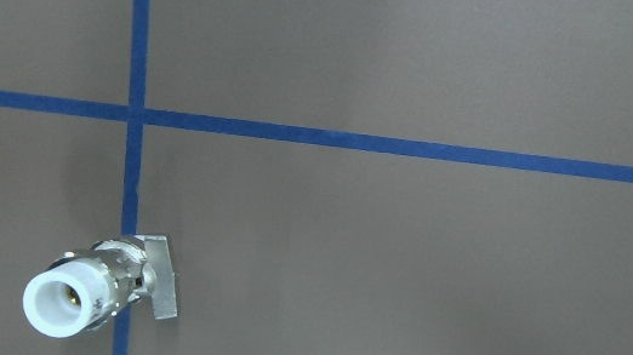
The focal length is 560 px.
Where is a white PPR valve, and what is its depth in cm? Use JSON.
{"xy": [87, 286], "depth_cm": 27.7}
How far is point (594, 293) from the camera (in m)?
0.367
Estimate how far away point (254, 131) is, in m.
0.358
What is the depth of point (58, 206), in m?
0.365
